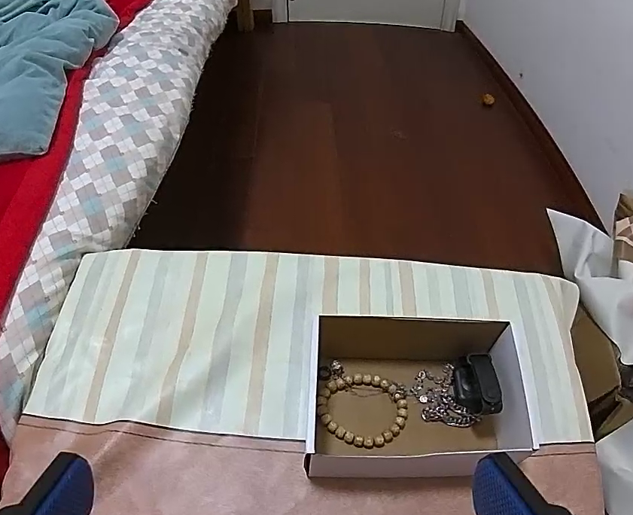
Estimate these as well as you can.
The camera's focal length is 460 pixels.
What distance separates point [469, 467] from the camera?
~0.33 m
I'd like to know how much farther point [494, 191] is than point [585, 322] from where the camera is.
~0.52 m
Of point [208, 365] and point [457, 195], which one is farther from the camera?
Point [457, 195]
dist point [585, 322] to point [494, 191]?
~0.61 m
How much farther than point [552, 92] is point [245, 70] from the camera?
~0.38 m
